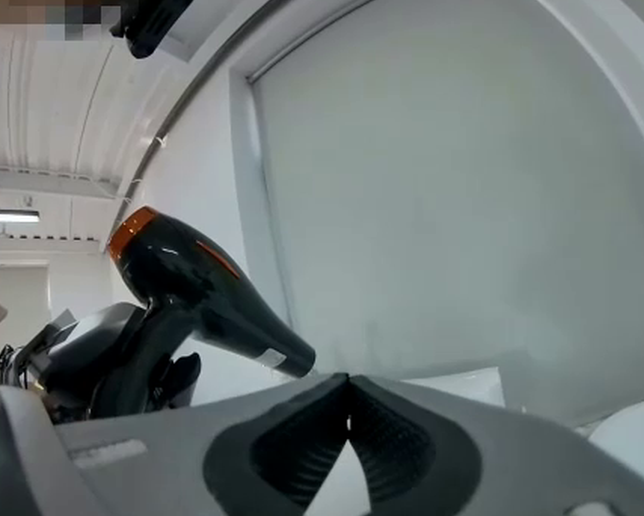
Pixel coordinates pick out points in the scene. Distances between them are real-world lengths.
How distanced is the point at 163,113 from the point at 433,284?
2213 mm

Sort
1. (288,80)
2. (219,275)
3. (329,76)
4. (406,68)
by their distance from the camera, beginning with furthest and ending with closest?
(288,80)
(329,76)
(406,68)
(219,275)

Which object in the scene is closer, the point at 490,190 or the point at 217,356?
the point at 490,190

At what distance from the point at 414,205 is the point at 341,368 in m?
0.673

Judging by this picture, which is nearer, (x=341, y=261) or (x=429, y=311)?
(x=429, y=311)

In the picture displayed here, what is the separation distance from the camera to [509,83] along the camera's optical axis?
52.8 cm

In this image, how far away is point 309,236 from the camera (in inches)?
37.79

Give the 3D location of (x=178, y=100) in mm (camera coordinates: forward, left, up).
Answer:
(1431, 1124, 1215)

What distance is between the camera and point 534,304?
0.496 meters

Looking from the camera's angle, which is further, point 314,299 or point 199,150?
point 199,150

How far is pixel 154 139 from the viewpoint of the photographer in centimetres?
168.4

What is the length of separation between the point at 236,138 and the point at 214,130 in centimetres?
22.3

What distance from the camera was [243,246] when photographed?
95.2 centimetres

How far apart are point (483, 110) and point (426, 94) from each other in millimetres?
224

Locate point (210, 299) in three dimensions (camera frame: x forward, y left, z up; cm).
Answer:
(17.6, 9.1, -3.3)

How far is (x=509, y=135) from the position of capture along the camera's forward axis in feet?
1.789

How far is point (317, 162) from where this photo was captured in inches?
37.73

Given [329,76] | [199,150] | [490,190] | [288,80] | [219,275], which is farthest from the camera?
[199,150]

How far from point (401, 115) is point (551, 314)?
84.6 cm

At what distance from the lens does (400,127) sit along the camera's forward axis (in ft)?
2.478

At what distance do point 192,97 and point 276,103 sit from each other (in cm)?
91.9

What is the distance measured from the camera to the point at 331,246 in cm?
89.9

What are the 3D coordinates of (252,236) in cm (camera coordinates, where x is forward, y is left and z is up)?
(100.2, 31.0, 9.8)
